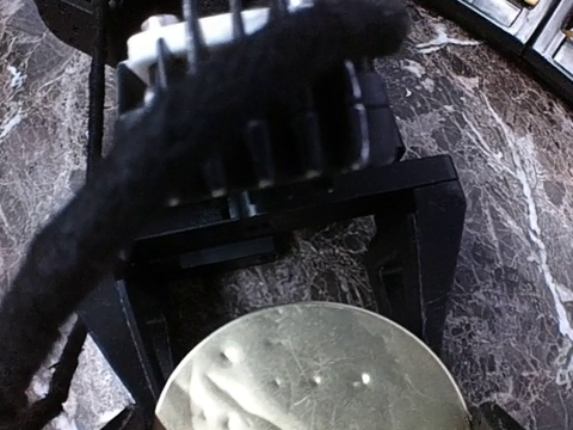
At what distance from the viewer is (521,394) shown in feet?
0.499

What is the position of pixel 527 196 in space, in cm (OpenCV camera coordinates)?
(12.9, -1.1, 19.4)

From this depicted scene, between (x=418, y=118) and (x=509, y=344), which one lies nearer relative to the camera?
(x=509, y=344)

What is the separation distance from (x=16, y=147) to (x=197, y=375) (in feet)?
0.644

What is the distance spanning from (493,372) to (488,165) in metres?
0.109

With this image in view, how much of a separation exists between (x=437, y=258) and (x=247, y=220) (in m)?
0.059

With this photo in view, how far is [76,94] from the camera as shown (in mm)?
222

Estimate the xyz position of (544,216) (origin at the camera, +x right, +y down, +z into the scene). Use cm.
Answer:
(13.8, 0.0, 18.9)

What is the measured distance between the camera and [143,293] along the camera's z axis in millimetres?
131

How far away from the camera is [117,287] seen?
110mm

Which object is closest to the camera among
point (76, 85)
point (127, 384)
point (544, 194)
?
point (127, 384)

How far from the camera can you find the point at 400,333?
0.100m

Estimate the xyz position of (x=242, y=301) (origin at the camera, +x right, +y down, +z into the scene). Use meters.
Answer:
(-0.019, 0.037, 0.172)

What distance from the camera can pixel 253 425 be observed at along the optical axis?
0.293 feet

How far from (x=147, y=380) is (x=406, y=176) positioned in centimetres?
9.9

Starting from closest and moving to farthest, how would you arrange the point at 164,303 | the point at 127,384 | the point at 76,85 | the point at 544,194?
the point at 127,384 < the point at 164,303 < the point at 544,194 < the point at 76,85

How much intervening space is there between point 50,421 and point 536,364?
0.224 metres

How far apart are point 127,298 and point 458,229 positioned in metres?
0.103

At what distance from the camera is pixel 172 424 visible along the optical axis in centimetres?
9.0

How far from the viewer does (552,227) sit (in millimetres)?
187

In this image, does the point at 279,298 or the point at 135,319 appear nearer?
the point at 135,319

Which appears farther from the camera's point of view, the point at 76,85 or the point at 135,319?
the point at 76,85

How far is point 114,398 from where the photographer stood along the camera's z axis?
15.4 centimetres
